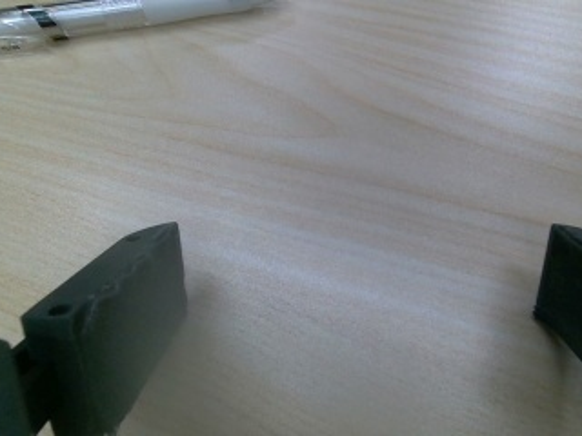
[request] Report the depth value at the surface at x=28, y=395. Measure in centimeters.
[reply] about 5.5 centimeters
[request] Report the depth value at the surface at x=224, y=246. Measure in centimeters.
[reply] about 11.0 centimeters
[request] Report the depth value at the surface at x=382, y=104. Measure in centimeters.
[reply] about 12.9 centimeters
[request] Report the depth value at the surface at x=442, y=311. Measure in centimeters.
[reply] about 9.6 centimeters
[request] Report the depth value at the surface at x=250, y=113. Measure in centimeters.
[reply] about 13.1 centimeters
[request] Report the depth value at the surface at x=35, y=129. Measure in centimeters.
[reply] about 13.4 centimeters
